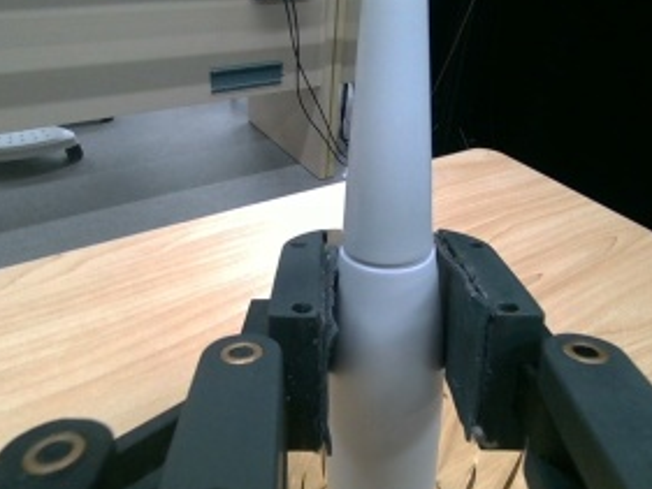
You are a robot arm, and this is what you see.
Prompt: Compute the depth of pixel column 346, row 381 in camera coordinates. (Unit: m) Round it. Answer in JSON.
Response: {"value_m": 0.10}

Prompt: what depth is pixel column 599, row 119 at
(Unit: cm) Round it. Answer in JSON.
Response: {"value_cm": 114}

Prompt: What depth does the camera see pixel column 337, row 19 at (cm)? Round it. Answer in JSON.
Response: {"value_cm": 137}

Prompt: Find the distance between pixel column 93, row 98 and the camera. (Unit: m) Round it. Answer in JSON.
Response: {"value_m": 1.18}

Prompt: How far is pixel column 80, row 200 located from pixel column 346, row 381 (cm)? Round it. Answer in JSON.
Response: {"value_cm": 155}

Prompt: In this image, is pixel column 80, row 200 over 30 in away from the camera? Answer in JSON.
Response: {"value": true}

